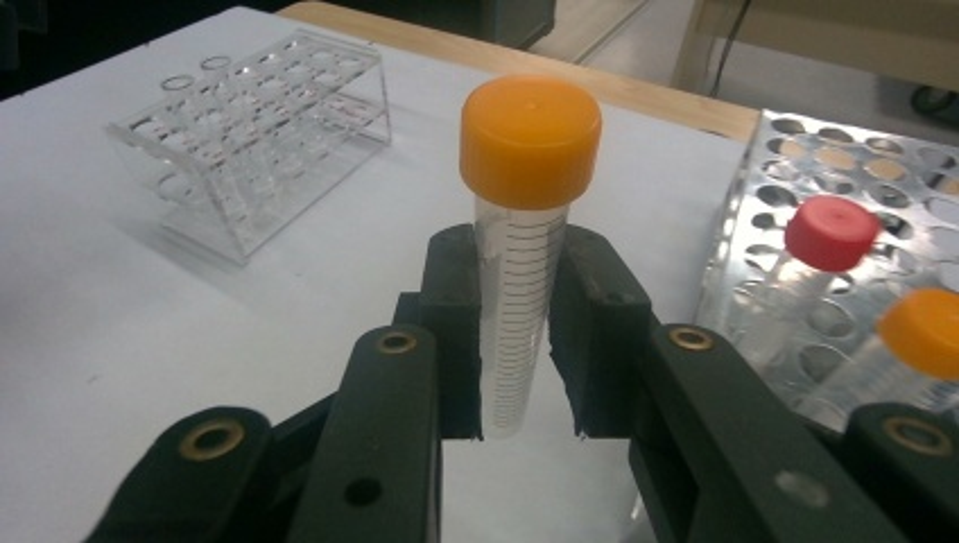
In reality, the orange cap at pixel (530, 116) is 1.7 centimeters wide.
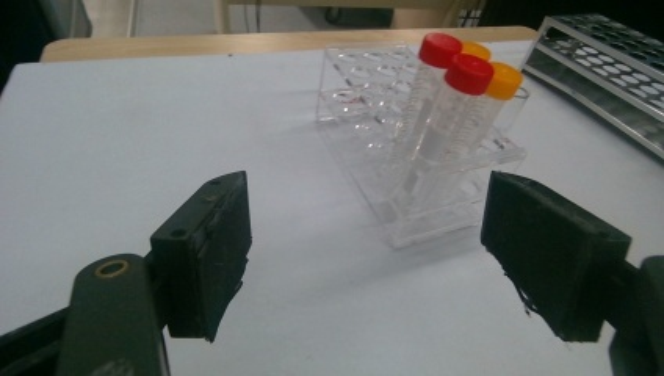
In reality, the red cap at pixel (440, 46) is 1.7 centimeters wide.
